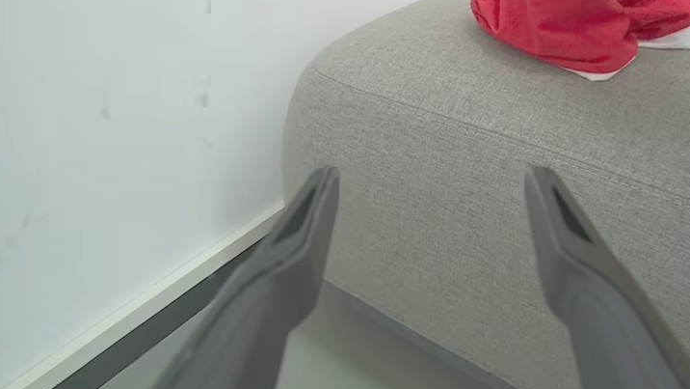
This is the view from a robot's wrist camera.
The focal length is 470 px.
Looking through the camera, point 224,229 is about 584 mm away.
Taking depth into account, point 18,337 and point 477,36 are 473 mm apart.
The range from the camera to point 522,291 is 320 mm.
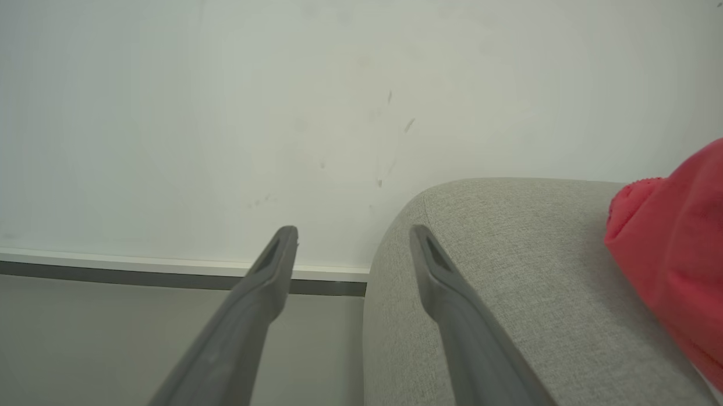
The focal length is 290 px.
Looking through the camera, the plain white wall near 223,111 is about 376 mm away.
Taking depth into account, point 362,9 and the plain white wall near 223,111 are 211 mm apart.
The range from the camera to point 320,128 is 388 mm.
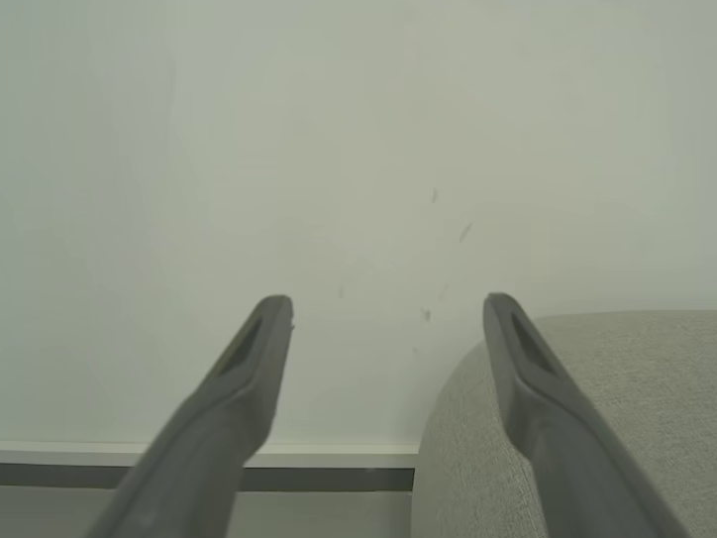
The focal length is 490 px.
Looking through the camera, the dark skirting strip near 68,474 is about 571 mm away.
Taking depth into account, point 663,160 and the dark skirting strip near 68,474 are 717 mm apart.
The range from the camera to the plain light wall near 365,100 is 411 mm.
